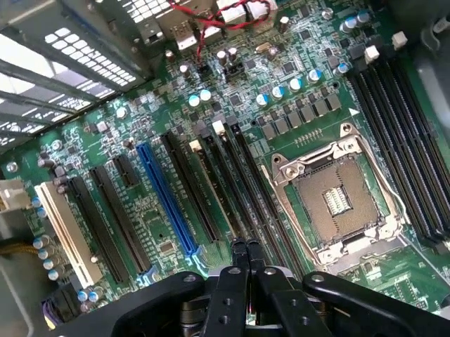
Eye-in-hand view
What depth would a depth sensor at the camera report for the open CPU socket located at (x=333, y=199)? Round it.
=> Maybe 21 cm.
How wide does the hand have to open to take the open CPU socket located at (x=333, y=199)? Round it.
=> That'd be about 8 cm.
